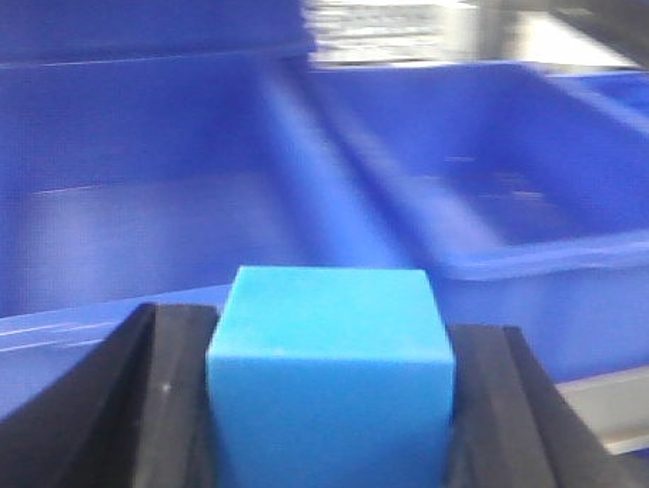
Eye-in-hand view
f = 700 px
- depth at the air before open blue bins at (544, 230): 0.85 m
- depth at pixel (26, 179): 0.84 m
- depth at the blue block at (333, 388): 0.10 m
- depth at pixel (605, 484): 0.08 m
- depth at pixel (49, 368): 0.45 m
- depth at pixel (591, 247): 0.56 m
